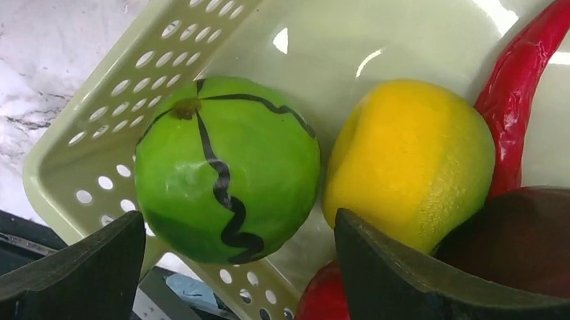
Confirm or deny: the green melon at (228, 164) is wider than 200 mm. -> No
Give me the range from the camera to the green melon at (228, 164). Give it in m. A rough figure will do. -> Approximately 0.14 m.
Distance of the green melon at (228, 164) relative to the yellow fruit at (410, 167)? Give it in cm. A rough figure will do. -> Best guess: 7 cm.
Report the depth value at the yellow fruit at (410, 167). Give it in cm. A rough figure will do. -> About 14 cm.
